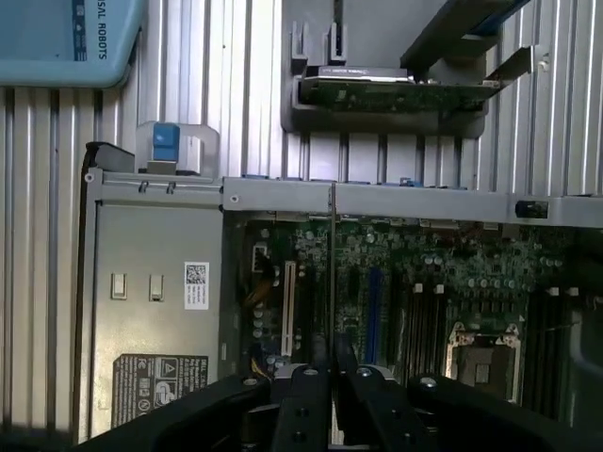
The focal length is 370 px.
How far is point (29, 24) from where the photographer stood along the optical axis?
316mm

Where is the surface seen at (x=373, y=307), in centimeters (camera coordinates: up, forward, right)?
(-7.3, 35.1, 6.9)

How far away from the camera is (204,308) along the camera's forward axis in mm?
200

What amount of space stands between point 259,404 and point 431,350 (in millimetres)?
305

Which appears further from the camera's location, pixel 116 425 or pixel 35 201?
pixel 35 201

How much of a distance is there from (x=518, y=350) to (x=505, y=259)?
0.305 feet

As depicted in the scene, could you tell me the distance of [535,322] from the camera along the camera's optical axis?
36.8 cm

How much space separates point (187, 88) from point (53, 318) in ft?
0.85

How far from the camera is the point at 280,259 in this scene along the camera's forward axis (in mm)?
349

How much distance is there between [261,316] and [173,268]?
16.3cm

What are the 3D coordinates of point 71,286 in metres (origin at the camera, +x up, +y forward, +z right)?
(-0.054, 0.354, -0.221)

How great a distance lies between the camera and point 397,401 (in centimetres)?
8.9

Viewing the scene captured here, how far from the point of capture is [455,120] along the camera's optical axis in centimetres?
36.1

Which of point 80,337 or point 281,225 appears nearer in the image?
point 80,337

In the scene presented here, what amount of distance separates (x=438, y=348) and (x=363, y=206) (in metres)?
0.23

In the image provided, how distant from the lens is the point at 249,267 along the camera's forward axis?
1.121ft

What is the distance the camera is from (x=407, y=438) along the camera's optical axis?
0.07 meters

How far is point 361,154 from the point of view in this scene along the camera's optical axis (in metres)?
0.37

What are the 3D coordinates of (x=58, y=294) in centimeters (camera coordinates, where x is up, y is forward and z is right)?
(-6.2, 35.5, -23.4)

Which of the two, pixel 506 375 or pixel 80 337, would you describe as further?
pixel 506 375

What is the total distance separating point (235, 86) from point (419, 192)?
237 millimetres
